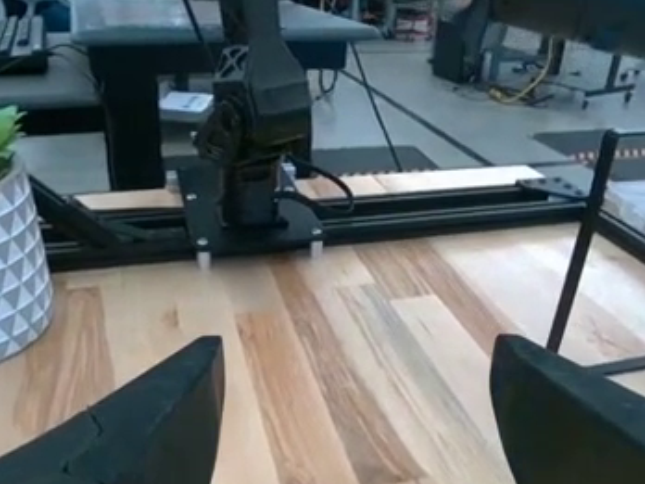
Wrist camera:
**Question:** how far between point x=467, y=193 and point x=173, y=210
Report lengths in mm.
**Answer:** The distance of point x=467, y=193 from point x=173, y=210 is about 327 mm.

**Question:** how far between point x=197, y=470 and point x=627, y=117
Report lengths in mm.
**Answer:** The distance of point x=197, y=470 from point x=627, y=117 is about 4688 mm.

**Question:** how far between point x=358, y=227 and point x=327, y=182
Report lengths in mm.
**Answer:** The distance of point x=358, y=227 from point x=327, y=182 is about 138 mm.

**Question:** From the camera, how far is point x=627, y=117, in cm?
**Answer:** Seen from the camera, point x=627, y=117 lies at a depth of 417.9 cm.

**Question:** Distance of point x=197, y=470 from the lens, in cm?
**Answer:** Point x=197, y=470 lies at roughly 8.6 cm from the camera.

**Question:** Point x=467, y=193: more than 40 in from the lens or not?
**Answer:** Nope

